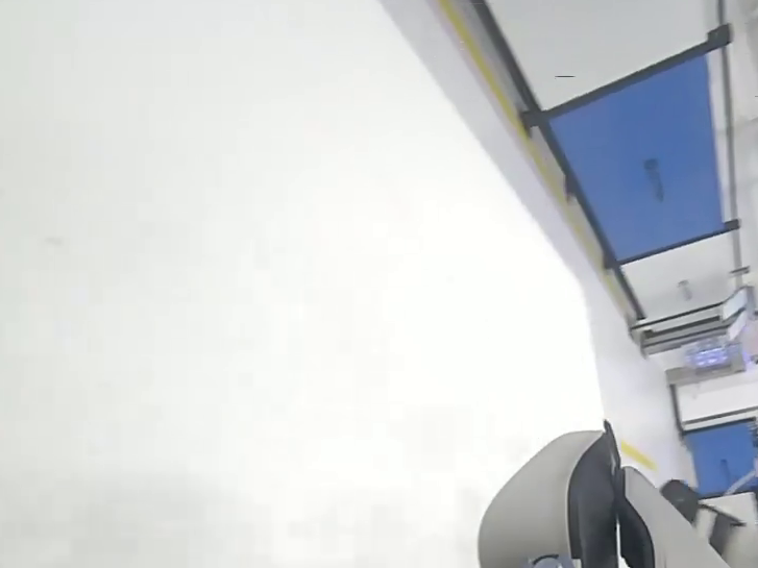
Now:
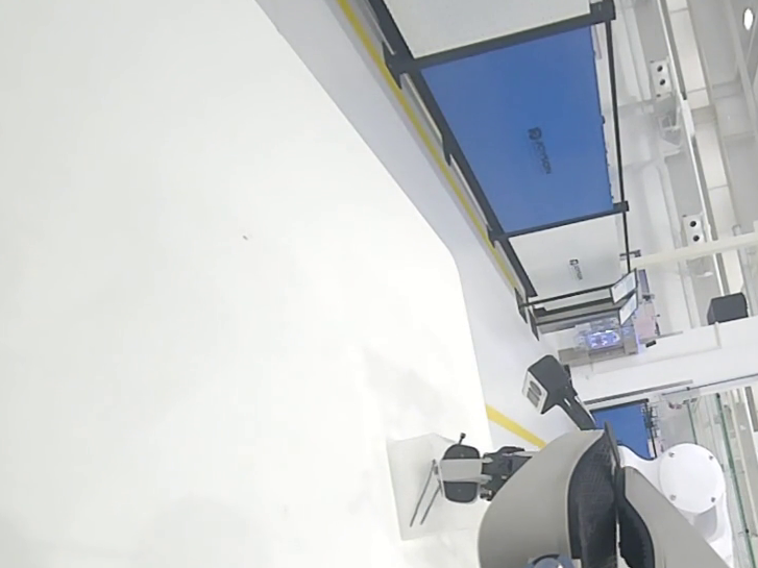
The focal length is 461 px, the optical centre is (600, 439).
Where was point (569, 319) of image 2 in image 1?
[677, 339]
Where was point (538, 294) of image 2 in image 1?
[647, 316]
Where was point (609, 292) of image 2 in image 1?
[718, 310]
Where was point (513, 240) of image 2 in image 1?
[625, 267]
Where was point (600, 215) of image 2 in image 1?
[710, 235]
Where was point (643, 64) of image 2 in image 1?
[757, 82]
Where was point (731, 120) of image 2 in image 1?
out of view
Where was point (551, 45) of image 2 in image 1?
[667, 78]
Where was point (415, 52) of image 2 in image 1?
[544, 106]
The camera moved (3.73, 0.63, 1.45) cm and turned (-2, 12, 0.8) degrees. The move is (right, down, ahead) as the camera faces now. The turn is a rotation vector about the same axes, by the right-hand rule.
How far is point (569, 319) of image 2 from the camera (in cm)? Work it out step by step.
Match in image 1: (677, 339)
Lens distortion: small
Without the rotation = (677, 339) rotated by (2, -12, -0.8) degrees = (578, 323)
Disparity in x = 578 - 569 = 9 px, too small to triangulate
Depth by eye: about 347.6 cm
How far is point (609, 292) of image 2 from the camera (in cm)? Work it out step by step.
Match in image 1: (718, 310)
Lens distortion: small
Without the rotation = (718, 310) rotated by (2, -12, -0.8) degrees = (618, 296)
Disparity in x = 618 - 609 = 9 px, too small to triangulate
Depth by eye: about 344.4 cm
